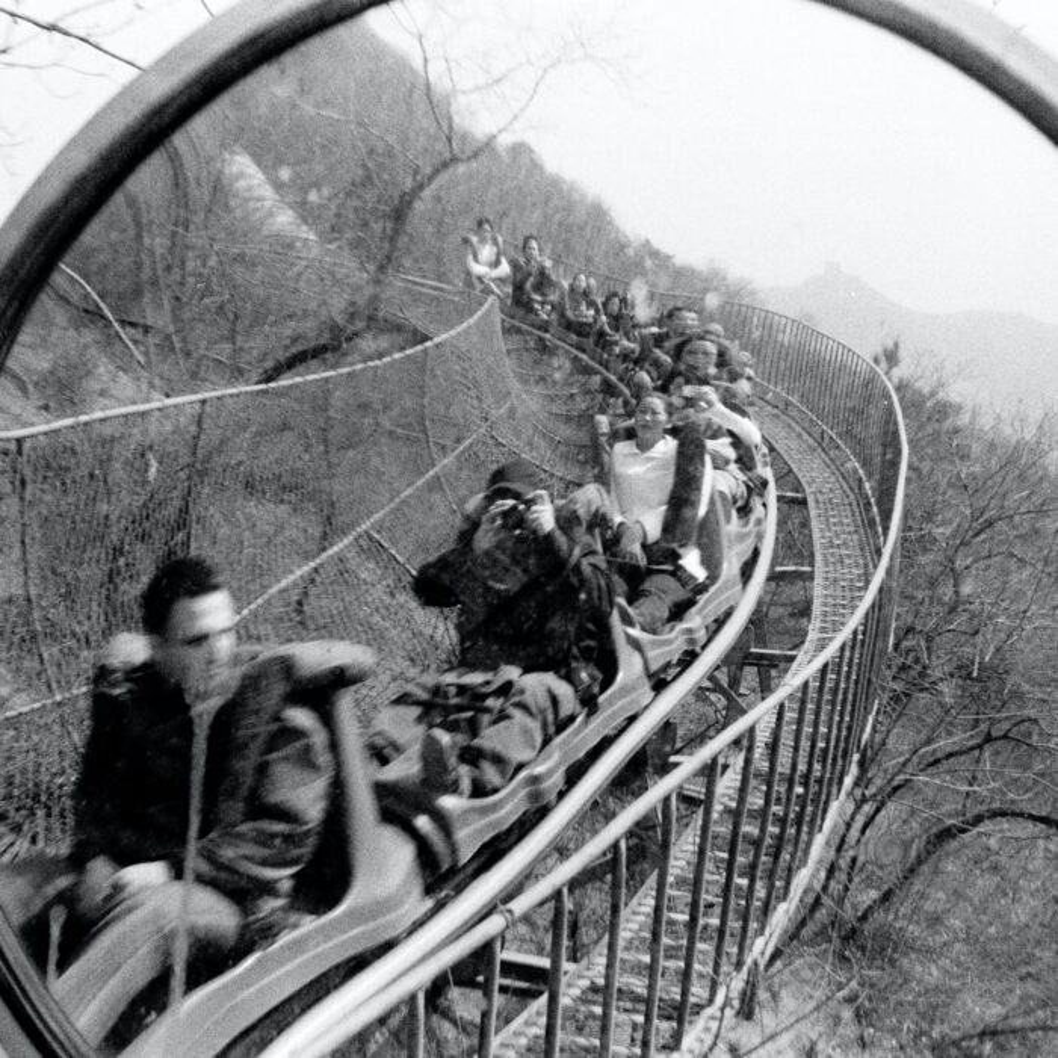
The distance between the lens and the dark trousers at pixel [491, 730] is 14.2 ft.
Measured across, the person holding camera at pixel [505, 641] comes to 1.7 ft.
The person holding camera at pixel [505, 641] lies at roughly 14.0 ft from the camera.
